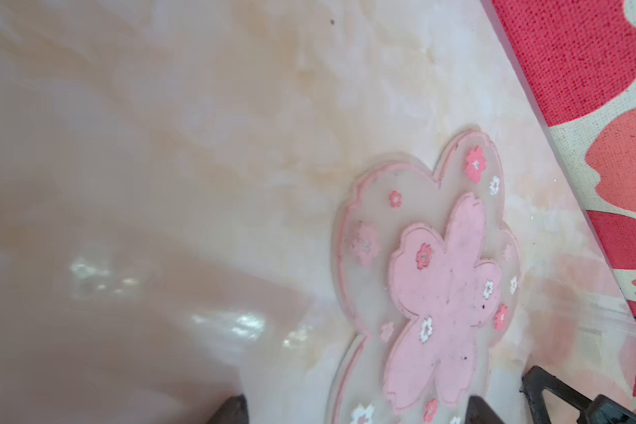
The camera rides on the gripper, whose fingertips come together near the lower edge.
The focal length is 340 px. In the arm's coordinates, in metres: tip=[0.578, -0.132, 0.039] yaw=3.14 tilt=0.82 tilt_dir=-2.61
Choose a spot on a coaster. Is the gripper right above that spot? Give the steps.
Coaster: at (429, 308)
Spot straight below the gripper: (300, 378)
Offset right in the image: about 0.068 m
Offset up in the image: about 0.006 m
Image right, in the arm's axes = (cos(yaw), sin(yaw)) = (cos(3.14), sin(3.14)) = (-1.000, 0.002)
Image up, in the arm's axes = (-sin(yaw), cos(yaw)) = (-0.002, -1.000)
Move = offset right * image right + offset up * image up = 0.068 * (-1.000, 0.002) + 0.006 * (-0.002, -1.000) = (-0.068, -0.006) m
Goal = tip + move = (0.578, -0.132) + (-0.068, -0.006) = (0.510, -0.138) m
Distance to move = sqrt((-0.068)^2 + (-0.006)^2) = 0.068 m
Lined up (within 0.02 m)? 0.068 >= 0.02, so no
